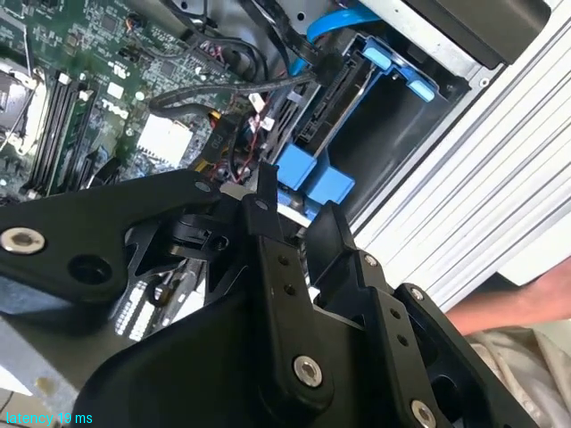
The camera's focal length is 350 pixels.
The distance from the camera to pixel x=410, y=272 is 0.469 m.
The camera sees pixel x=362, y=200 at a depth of 0.249 m.
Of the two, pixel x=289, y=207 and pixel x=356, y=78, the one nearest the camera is pixel x=356, y=78.
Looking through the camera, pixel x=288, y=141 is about 0.229 m away.
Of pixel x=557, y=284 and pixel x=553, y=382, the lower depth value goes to pixel x=557, y=284.
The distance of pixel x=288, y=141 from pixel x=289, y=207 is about 0.047 m.
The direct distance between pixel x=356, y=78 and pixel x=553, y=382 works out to 0.825 m.
